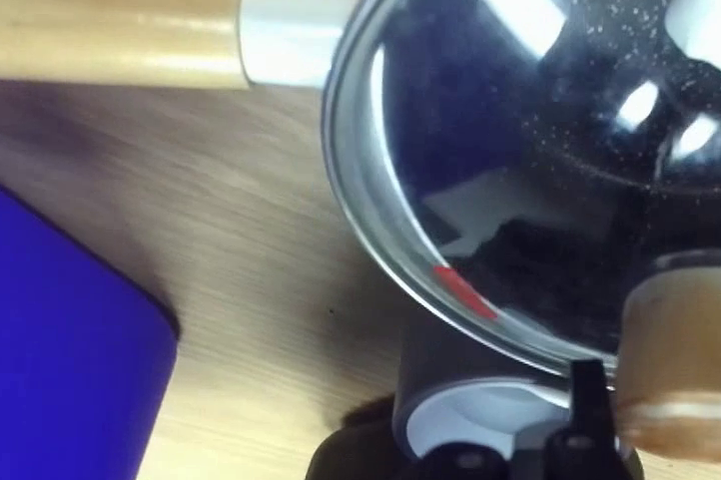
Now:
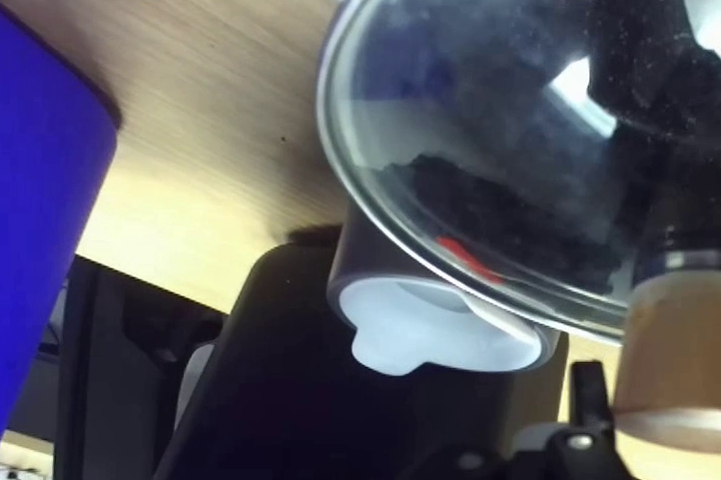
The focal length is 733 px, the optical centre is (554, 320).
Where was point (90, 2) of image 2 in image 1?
[148, 213]
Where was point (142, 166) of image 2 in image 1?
[200, 377]
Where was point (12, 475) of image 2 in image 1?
out of view
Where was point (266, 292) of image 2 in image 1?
[330, 475]
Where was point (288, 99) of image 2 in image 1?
[332, 267]
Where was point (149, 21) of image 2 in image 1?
[201, 218]
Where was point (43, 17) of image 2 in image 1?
[107, 239]
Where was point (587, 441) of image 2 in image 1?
on the gripper
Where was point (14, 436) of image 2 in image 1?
out of view
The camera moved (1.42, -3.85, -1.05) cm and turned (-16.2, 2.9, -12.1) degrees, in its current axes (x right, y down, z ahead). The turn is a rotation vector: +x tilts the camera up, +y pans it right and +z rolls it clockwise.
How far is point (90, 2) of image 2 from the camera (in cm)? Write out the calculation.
In image 1: (148, 213)
Lens distortion: small
With the camera's turn undone = (148, 213) rotated by (16.2, -2.9, 12.1) degrees = (111, -123)
Parallax in y = -123 - 2 = -125 px
Pixels from centre = -123 - 320 = -443 px
Depth = (focal length × move down - pixels from centre × move ahead) / parallax = (733 × (-3.85) - (-443) × (-1.05)) / (-125) = (-2822.05 - 465.15) / (-125) = -3287.2 / (-125) = 26.3 cm
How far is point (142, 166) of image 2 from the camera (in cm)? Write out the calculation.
In image 1: (200, 377)
Lens distortion: small
With the camera's turn undone = (200, 377) rotated by (16.2, -2.9, 12.1) degrees = (159, 82)
Parallax in y = 82 - 166 = -84 px
Pixels from centre = 82 - 320 = -238 px
Depth = (focal length × move down - pixels from centre × move ahead) / parallax = (733 × (-3.85) - (-238) × (-1.05)) / (-84) = (-2822.05 - 249.9) / (-84) = -3071.95 / (-84) = 36.6 cm
